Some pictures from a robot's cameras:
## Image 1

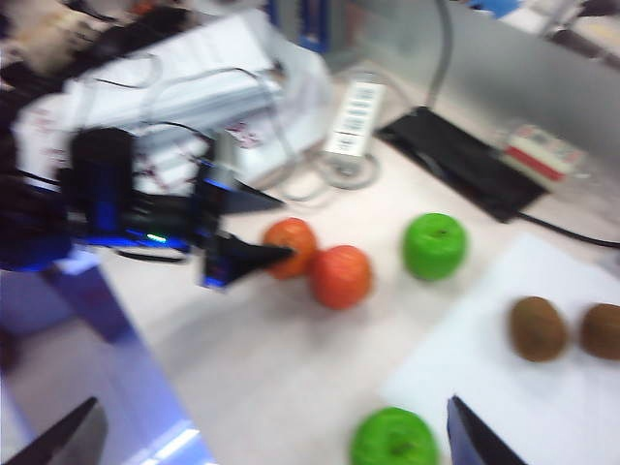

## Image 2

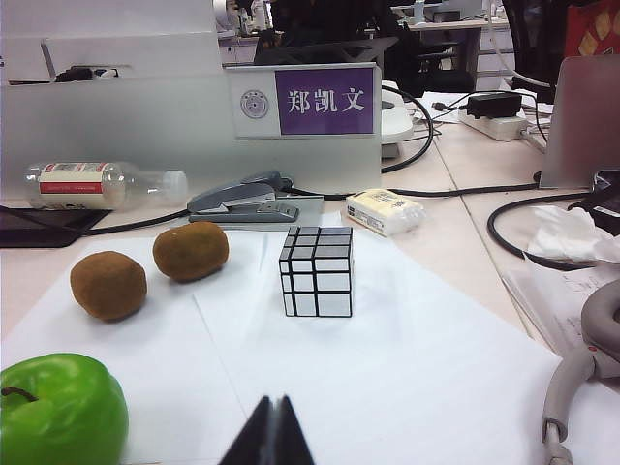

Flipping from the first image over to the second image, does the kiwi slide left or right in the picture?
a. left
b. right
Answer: a
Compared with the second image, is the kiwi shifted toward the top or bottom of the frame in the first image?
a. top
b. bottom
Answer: b
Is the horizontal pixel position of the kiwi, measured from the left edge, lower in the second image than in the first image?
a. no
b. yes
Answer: b
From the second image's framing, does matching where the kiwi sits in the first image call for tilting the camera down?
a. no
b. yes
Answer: a
